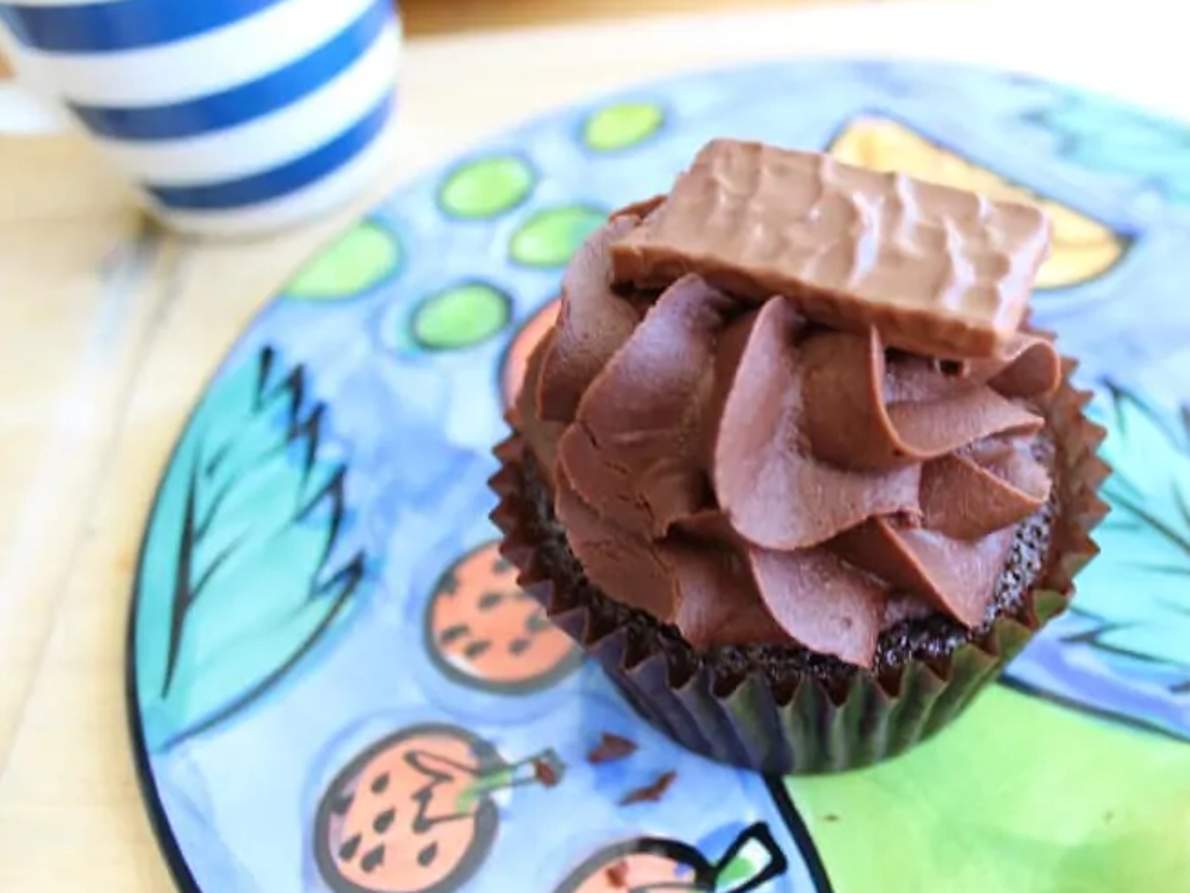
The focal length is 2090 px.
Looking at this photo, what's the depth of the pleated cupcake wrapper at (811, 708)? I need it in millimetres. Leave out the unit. 251
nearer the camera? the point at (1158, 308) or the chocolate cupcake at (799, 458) chocolate cupcake at (799, 458)
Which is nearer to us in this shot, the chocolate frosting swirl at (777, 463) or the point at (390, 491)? chocolate frosting swirl at (777, 463)
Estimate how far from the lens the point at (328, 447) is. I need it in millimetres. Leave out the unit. 302
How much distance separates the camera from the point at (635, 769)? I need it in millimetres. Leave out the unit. 270
